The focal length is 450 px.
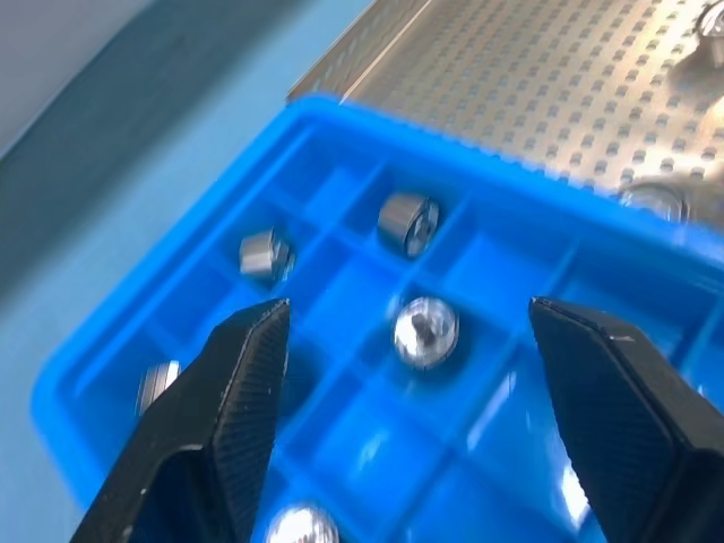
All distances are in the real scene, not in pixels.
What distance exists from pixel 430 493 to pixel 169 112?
1.302 feet

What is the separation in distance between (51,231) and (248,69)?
22.8cm

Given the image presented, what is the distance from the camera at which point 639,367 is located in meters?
0.068

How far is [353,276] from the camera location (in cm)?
24.8

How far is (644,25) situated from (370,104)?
191 millimetres

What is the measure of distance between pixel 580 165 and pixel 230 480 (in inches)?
10.13

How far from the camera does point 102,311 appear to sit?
0.771 ft

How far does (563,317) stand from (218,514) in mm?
71

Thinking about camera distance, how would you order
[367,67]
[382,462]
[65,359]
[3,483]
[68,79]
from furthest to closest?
1. [68,79]
2. [367,67]
3. [3,483]
4. [65,359]
5. [382,462]

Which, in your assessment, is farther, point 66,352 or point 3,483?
point 3,483

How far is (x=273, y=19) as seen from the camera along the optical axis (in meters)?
0.432

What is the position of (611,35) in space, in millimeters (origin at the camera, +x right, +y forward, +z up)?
(169, 295, 163)

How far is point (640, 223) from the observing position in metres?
0.171

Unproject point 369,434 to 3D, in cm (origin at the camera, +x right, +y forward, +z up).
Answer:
(0.4, 20.3, -7.3)

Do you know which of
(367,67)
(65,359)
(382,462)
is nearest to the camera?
(382,462)

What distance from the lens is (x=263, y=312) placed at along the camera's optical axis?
3.55 inches

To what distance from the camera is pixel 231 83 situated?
0.404 meters

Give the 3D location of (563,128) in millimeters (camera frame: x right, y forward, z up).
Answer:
(125, 271, 91)

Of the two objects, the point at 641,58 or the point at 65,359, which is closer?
the point at 65,359

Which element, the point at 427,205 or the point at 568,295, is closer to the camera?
the point at 568,295

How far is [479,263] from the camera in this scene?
0.232 meters

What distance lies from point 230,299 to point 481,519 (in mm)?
172

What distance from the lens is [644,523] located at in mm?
65
